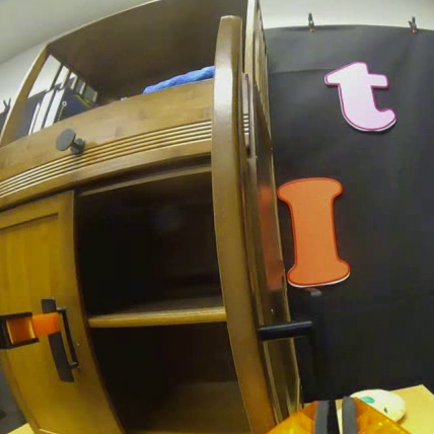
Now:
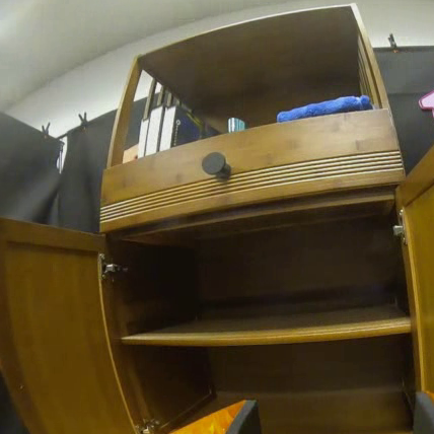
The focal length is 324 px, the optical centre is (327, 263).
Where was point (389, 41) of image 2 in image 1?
[308, 20]
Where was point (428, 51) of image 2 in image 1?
[346, 30]
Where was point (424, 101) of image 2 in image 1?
[330, 78]
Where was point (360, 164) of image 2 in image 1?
[199, 132]
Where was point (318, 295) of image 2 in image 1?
[197, 280]
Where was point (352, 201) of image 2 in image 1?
[189, 171]
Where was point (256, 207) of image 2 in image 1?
[99, 183]
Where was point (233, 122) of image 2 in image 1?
[125, 101]
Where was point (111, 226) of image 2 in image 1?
out of view
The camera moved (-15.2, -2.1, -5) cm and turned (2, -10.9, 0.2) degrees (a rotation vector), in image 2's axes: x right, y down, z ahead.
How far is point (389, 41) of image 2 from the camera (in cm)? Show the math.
In image 1: (308, 20)
Lens distortion: too large to triangulate
Estimated depth ≈ 101.9 cm
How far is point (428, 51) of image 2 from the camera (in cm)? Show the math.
In image 1: (346, 30)
Lens distortion: too large to triangulate
Estimated depth ≈ 99.5 cm
